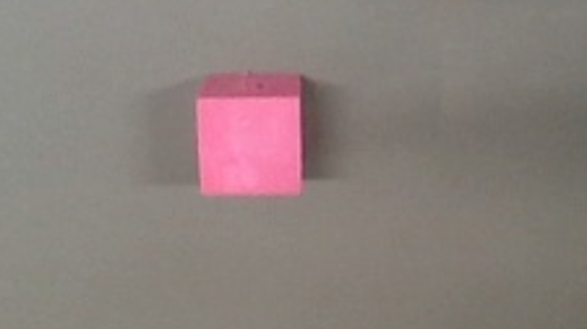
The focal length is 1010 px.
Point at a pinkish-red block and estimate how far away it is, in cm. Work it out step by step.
Pixel: (243, 113)
Endpoints: (199, 134), (301, 134)
Apparent size = 301 - 199 = 102 px
Physical size ~ 5.9 cm
Depth = focal length * physical size / apparent size = 1010 * 5.9 / 102 = 58.4 cm
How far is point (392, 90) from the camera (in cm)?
64.2
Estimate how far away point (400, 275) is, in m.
0.667
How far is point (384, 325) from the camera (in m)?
0.674
